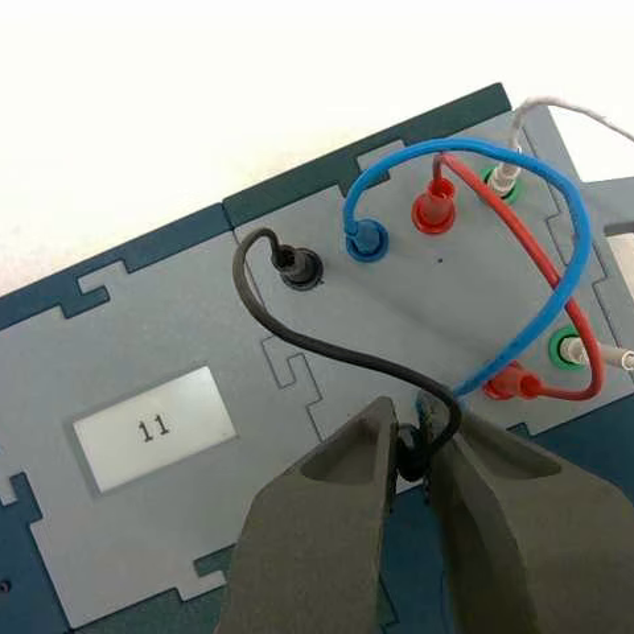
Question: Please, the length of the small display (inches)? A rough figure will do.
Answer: I'd say 2 inches.

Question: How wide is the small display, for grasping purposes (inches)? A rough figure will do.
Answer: Roughly 1 inch.

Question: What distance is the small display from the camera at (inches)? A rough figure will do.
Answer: Depth: 7 inches.

